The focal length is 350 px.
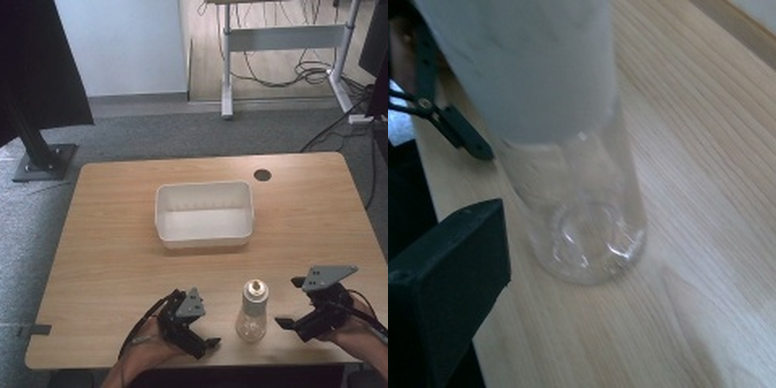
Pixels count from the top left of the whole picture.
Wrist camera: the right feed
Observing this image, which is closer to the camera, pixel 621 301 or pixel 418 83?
pixel 621 301

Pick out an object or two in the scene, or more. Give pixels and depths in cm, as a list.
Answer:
- bottle [571, 170]: 22.5 cm

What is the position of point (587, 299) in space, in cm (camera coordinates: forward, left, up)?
(18.1, -0.3, -5.4)

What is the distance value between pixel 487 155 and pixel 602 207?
0.08 meters

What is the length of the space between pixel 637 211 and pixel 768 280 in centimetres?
7.9

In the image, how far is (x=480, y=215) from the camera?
81 mm

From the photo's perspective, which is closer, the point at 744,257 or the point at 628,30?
the point at 744,257

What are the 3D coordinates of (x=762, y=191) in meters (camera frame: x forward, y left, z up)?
(0.194, -0.106, 0.001)

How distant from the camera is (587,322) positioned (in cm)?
17.5

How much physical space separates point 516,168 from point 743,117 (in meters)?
0.15

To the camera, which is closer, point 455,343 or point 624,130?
point 455,343

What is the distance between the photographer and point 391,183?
0.984 feet

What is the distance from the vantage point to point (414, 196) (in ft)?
0.99

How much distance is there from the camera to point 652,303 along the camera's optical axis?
0.570ft

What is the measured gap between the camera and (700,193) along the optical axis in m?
0.20

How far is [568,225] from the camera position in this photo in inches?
8.09

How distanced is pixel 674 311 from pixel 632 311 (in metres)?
0.02

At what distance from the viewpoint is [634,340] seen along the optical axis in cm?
16.7
